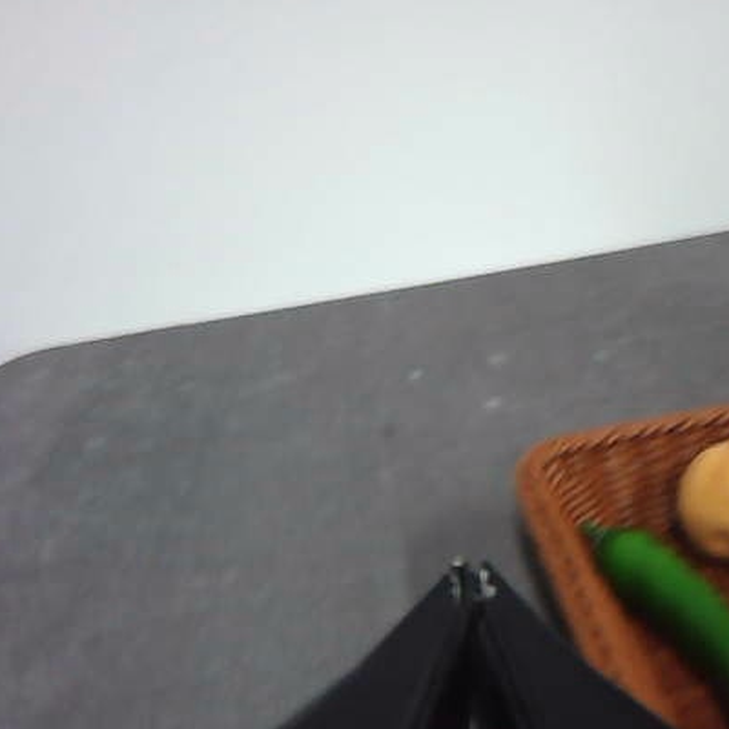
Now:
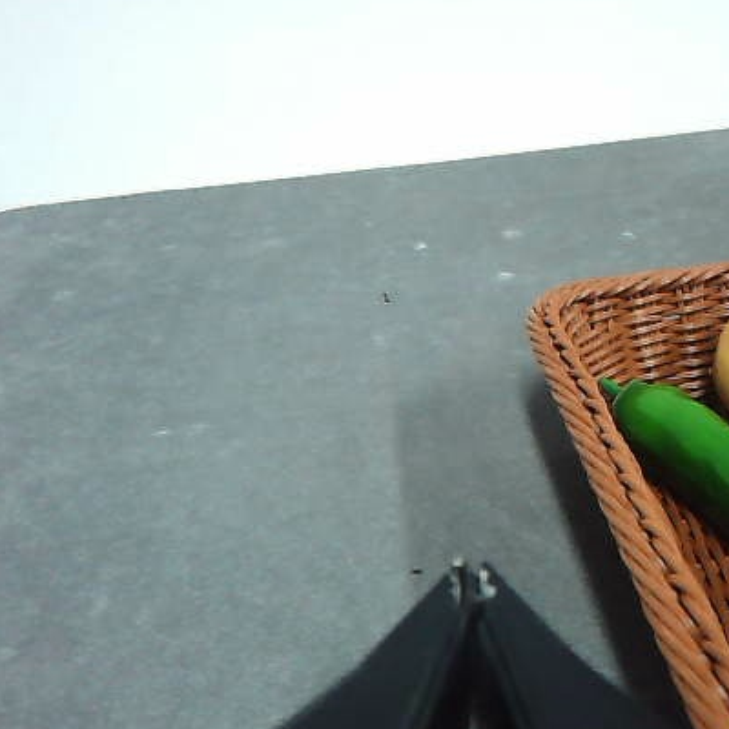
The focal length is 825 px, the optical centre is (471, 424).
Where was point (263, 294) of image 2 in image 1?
[277, 432]
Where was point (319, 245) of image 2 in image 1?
[324, 377]
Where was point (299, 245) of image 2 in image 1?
[306, 378]
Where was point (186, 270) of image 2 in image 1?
[205, 410]
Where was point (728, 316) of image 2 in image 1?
[686, 461]
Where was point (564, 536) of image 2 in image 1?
hidden
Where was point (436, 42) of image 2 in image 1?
[419, 182]
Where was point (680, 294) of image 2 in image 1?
[645, 444]
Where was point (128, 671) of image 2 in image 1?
out of view
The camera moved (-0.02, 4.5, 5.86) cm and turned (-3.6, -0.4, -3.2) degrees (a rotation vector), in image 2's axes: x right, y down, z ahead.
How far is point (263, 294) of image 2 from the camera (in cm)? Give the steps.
Same point in image 1: (277, 432)
Lens distortion: small
With the camera's turn undone = (277, 432) rotated by (3.6, 0.4, 3.2) degrees = (284, 369)
Parallax in y = 369 − 294 = 75 px
Pixels from centre = 369 − 424 = -55 px
Depth = (focal length × move down − pixels from centre × move ahead) ÷ parallax = (825 × 4.5 − (-55) × 5.86) ÷ 75 = (3712.5 − (-322.3)) ÷ 75 = 4034.8 ÷ 75 = 53.8 cm
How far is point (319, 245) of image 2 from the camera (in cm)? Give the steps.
Same point in image 1: (324, 377)
Lens distortion: small
With the camera's turn undone = (324, 377) rotated by (3.6, 0.4, 3.2) degrees = (333, 317)
Parallax in y = 317 − 245 = 72 px
Pixels from centre = 317 − 424 = -107 px
Depth = (focal length × move down − pixels from centre × move ahead) ÷ parallax = (825 × 4.5 − (-107) × 5.86) ÷ 72 = (3712.5 − (-627.02)) ÷ 72 = 4339.52 ÷ 72 = 60.3 cm
